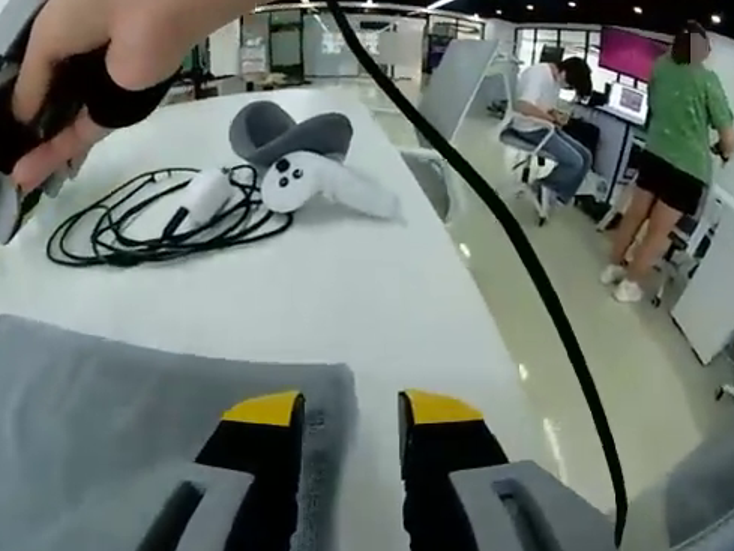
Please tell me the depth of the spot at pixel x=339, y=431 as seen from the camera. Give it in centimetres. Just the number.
14

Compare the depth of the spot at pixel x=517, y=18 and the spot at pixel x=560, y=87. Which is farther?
spot at pixel x=517, y=18

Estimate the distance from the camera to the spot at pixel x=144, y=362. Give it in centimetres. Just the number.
15

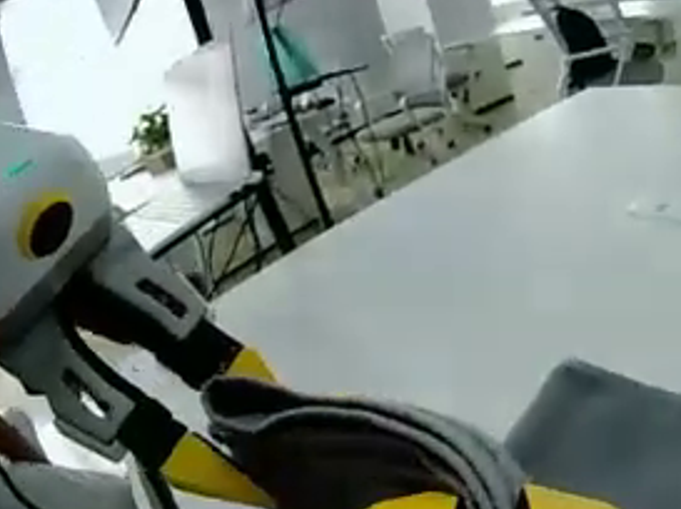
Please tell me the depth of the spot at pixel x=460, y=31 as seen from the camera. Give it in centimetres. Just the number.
425

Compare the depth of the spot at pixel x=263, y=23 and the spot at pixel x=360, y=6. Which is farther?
spot at pixel x=360, y=6

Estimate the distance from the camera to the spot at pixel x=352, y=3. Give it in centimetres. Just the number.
481

